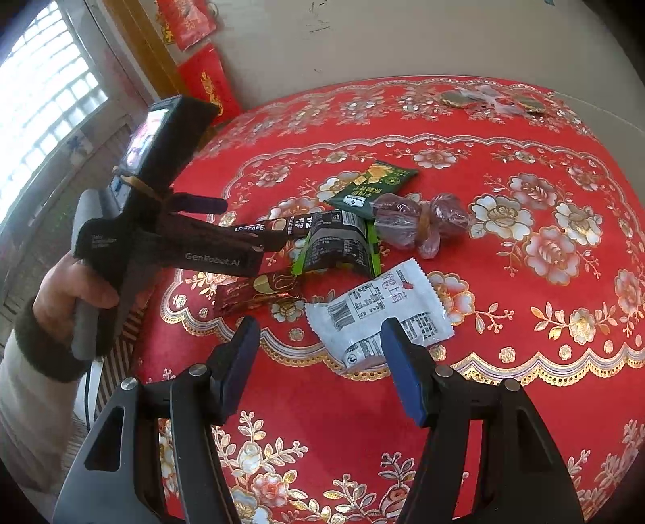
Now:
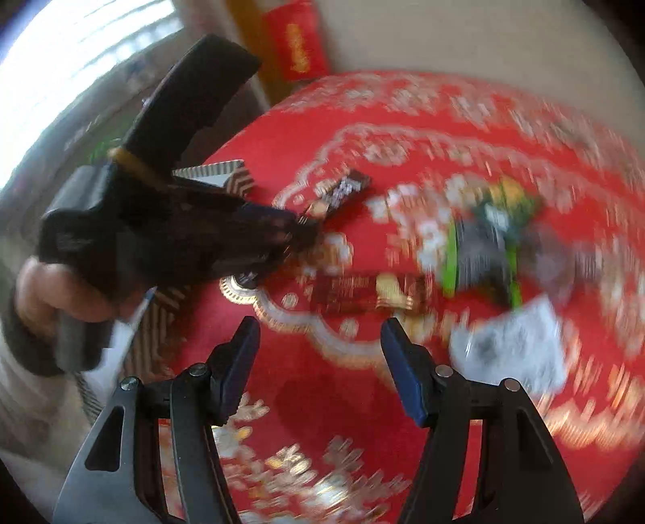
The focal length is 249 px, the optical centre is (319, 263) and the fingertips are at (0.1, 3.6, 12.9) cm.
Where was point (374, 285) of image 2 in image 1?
[253, 285]
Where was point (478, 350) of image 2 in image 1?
[333, 320]
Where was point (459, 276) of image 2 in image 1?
[306, 261]
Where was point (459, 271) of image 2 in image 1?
[306, 256]
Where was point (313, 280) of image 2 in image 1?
[215, 293]
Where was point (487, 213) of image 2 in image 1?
[345, 200]
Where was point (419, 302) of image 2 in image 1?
[286, 290]
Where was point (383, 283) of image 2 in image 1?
[258, 282]
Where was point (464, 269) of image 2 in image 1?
[309, 254]
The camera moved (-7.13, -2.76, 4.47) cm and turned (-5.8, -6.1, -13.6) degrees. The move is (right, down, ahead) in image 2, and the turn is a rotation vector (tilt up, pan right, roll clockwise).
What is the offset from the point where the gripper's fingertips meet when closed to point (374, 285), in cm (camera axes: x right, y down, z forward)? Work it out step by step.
Match in image 1: (253, 285)
Lens distortion: small
Corrected for the turn = (253, 285) rotated by (5.8, 6.1, 13.6) degrees = (280, 247)
Parallax in x = 280 − 374 = -94 px
Pixels from centre = 280 − 319 = -39 px
Depth = (focal length × move right − pixels from centre × move ahead) ÷ parallax = (249 × (-7.13) − (-39) × 4.47) ÷ (-94) = (-1775.37 − (-174.33)) ÷ (-94) = -1601.04 ÷ (-94) = 17.0 cm
Right of the camera = (x − centre x) × depth ÷ focal length = (374 − 319) × 17.0 ÷ 249 = 3.8 cm
Down from the camera = (y − centre y) × depth ÷ focal length = (285 − 263) × 17.0 ÷ 249 = 1.5 cm
Offset = (right, down, depth) − fingertips = (3.8, 1.5, 17.0) − (0.1, 3.6, 12.9) = (3.7, -2.1, 4.1) cm
Between the fingers? no
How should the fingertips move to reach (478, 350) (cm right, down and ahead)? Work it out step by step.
Match in image 1: (333, 320)
Lens distortion: too large to triangulate
Estimated depth ≈ 11.3 cm
Right of the camera ≈ 9.0 cm
Down from the camera ≈ 4.9 cm
Offset = (right, down, depth) − fingertips = (9.0, 4.9, 11.3) − (0.1, 3.6, 12.9) = (8.9, 1.3, -1.6) cm
Between the fingers? no
